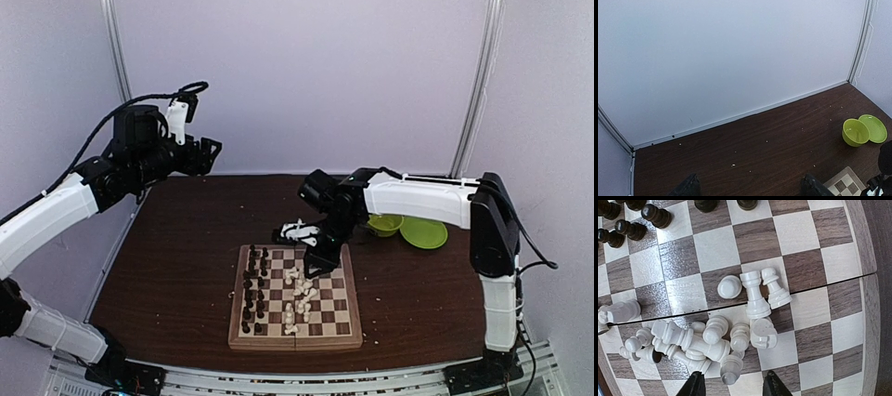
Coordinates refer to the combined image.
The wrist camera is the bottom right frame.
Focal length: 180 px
**Question:** Could you work out how far sideways the hand must move to line up with the board at 717,249?
**Answer:** 1.1 centimeters to the left to line up with the board at 717,249.

**Question:** you need to point at the board at 717,249 - up or down in your camera picture?
**Answer:** Nudge it up.

**Question:** How much distance separates the camera from the board at 717,249?
**Answer:** Maybe 13.4 centimeters.

